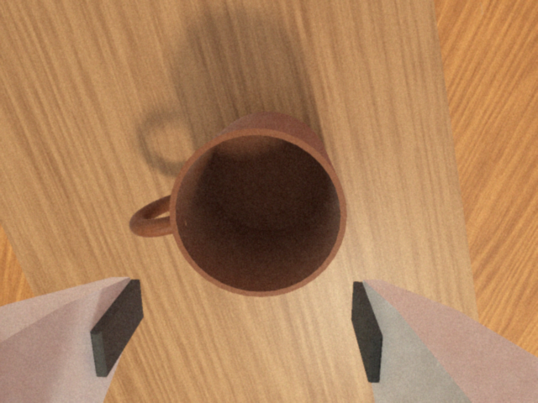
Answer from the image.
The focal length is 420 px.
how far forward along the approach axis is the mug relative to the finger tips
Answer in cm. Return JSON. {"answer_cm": 18.8}
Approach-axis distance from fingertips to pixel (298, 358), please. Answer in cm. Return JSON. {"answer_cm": 19.4}
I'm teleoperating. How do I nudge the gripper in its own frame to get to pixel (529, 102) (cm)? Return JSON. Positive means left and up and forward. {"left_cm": -16.5, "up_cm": 3.9, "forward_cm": 18.9}
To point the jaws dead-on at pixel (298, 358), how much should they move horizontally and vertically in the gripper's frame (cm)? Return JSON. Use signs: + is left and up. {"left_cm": -2.1, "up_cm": -16.0}
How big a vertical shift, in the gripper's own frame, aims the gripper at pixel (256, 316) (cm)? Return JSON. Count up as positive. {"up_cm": -12.3}
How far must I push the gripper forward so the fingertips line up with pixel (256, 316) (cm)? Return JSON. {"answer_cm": 19.4}
